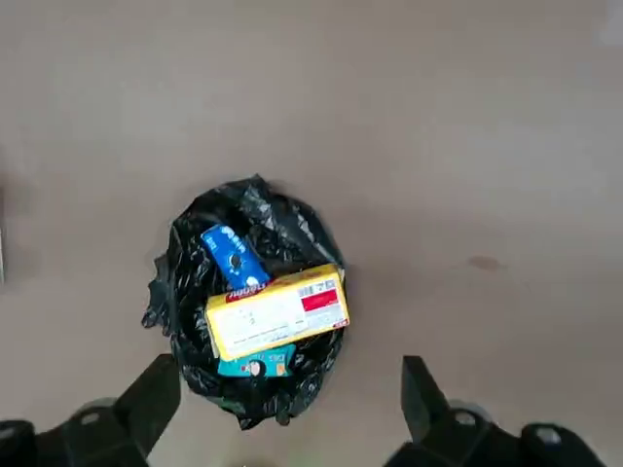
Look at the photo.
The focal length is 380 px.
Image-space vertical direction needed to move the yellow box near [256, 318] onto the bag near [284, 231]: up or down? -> Up.
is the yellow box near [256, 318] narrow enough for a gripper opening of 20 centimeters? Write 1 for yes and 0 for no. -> 1
